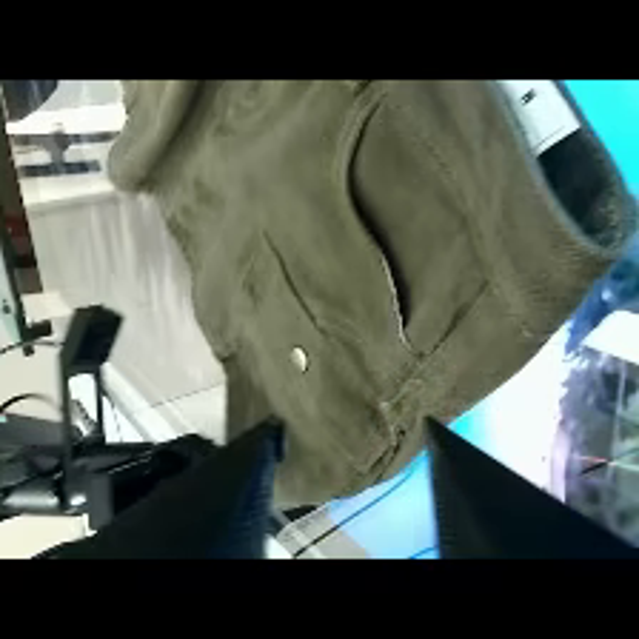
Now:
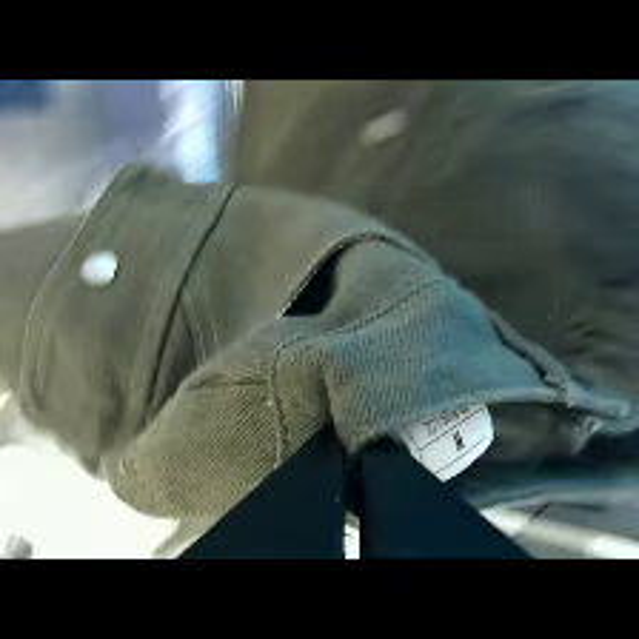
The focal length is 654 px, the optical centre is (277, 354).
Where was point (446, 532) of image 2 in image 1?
on the gripper
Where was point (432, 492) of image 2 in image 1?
on the gripper
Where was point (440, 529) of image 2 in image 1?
on the gripper
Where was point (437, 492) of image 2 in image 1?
on the gripper
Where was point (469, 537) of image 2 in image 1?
on the gripper
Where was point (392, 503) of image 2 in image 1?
on the gripper
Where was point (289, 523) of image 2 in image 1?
on the gripper
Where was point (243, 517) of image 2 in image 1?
on the gripper
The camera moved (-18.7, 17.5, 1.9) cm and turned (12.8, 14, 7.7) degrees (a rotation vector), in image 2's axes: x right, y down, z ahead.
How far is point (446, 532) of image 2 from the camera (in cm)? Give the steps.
In image 1: it moves with the camera, so can't triangulate
Estimated depth ≈ 10.6 cm
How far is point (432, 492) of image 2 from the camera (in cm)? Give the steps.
In image 1: it moves with the camera, so can't triangulate
Estimated depth ≈ 12.0 cm
